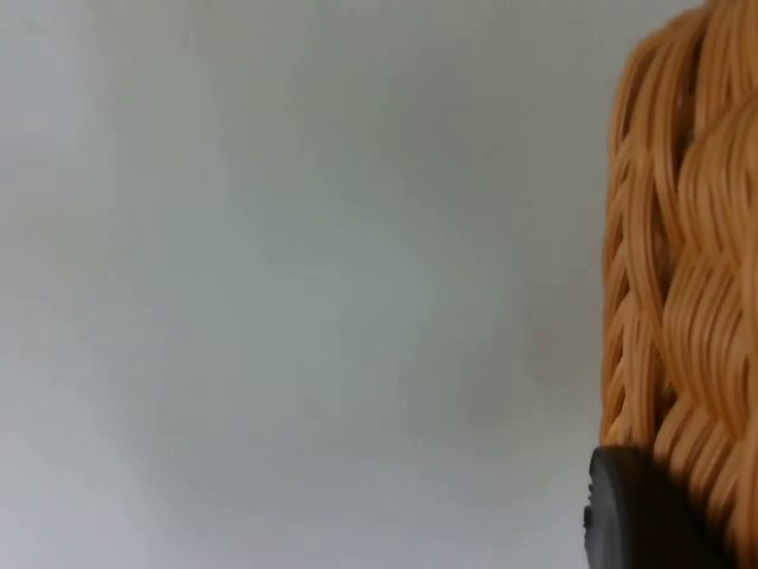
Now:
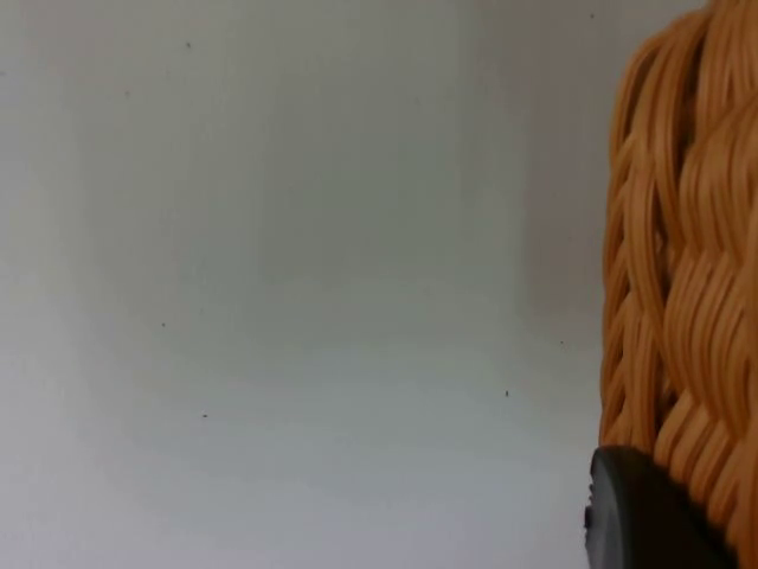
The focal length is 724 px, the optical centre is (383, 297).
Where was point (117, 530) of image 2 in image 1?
out of view
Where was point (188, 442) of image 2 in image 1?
out of view
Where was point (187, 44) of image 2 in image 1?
out of view
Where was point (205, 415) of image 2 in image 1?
out of view
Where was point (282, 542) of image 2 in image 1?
out of view
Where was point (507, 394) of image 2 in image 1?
out of view
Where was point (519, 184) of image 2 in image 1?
out of view
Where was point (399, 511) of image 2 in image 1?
out of view
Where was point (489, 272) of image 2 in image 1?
out of view
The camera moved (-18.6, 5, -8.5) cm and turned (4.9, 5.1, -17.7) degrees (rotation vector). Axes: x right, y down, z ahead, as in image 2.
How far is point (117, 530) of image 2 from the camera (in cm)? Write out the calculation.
In image 1: out of view, so can't triangulate
Depth ≈ 22.0 cm
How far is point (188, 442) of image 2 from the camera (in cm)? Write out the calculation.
In image 1: out of view, so can't triangulate
Depth ≈ 22.3 cm
